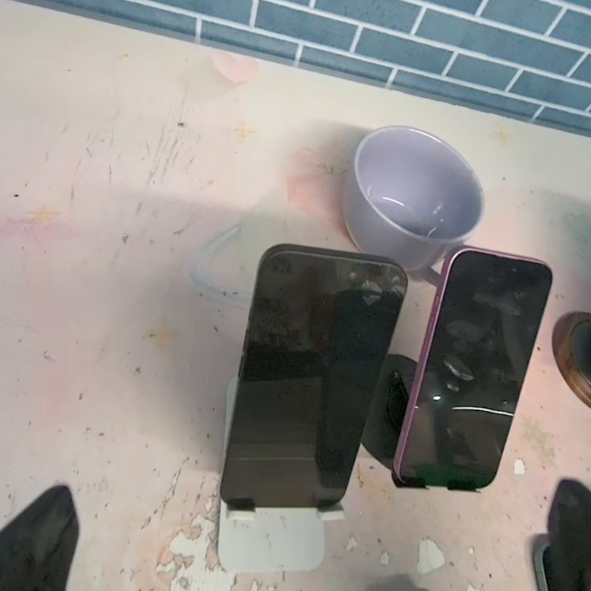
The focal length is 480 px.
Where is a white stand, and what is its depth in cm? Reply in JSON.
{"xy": [267, 538], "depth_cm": 29.6}
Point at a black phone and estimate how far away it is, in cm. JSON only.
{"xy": [324, 298], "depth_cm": 22.3}
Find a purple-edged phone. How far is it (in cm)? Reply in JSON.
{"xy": [495, 289], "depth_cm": 28.6}
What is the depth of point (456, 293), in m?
0.282
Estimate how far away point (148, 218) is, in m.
0.408
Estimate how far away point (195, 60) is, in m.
0.530
